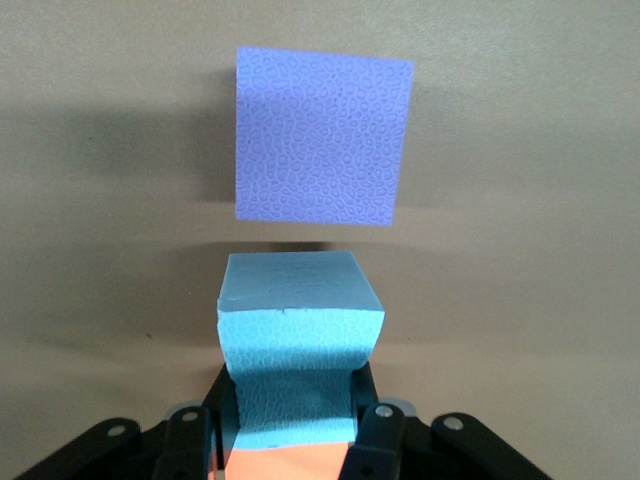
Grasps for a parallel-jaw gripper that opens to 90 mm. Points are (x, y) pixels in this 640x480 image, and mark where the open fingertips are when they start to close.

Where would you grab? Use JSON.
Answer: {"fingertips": [[218, 133], [410, 140]]}

